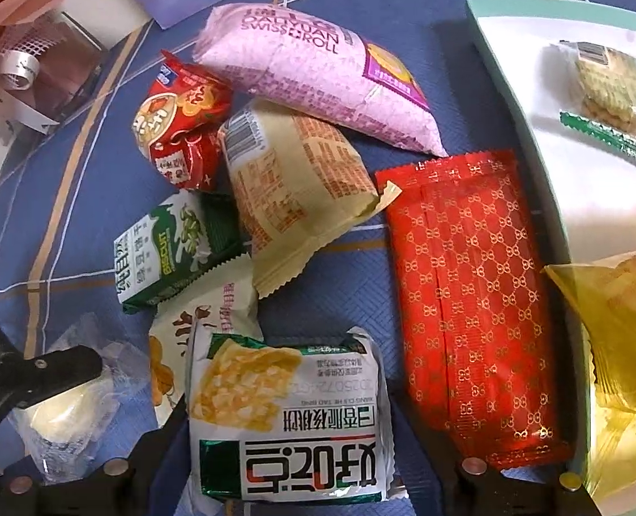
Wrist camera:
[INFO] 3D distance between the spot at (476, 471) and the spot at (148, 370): 15.5 centimeters
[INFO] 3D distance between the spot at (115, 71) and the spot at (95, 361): 35.9 centimeters
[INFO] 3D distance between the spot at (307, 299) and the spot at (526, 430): 9.6 centimeters
